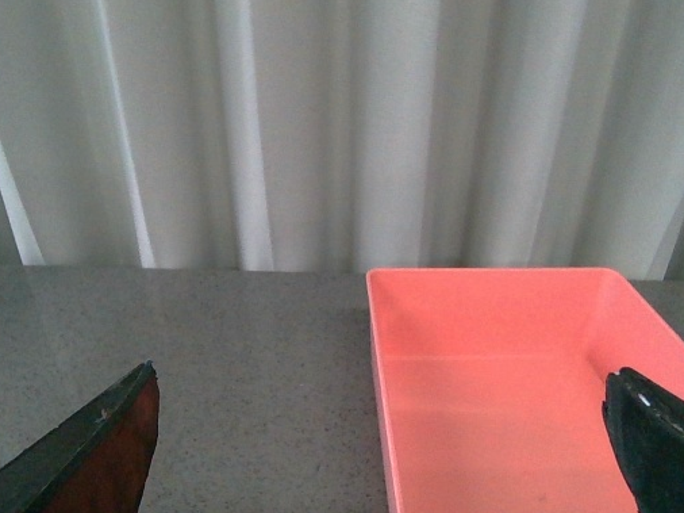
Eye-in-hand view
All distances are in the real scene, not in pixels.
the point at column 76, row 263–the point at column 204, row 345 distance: 29.5 cm
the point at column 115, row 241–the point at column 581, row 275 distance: 59.6 cm
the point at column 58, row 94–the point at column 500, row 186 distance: 54.9 cm
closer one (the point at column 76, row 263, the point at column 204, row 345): The point at column 204, row 345
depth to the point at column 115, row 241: 74.8 cm
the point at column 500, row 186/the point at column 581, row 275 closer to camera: The point at column 581, row 275
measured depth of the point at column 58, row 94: 63.8 cm
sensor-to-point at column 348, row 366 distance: 55.1 cm
